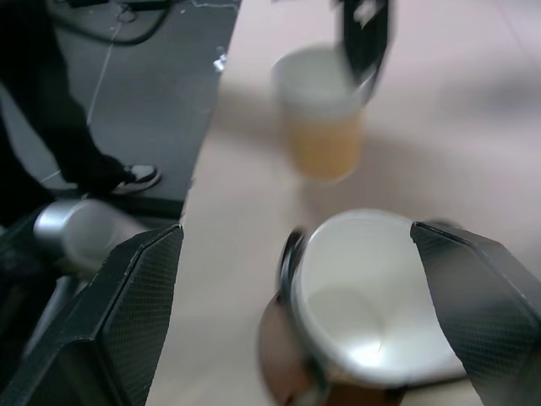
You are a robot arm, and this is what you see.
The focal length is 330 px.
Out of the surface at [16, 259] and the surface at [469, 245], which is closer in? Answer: the surface at [469, 245]
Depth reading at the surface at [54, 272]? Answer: 37.2 cm
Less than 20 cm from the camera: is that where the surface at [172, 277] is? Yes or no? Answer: yes
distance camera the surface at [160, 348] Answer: 7.8 cm
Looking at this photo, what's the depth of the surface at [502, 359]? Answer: 6.4 cm
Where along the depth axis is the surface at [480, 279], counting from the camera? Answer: 7.0 cm
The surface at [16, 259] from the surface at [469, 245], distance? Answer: 40.3 cm
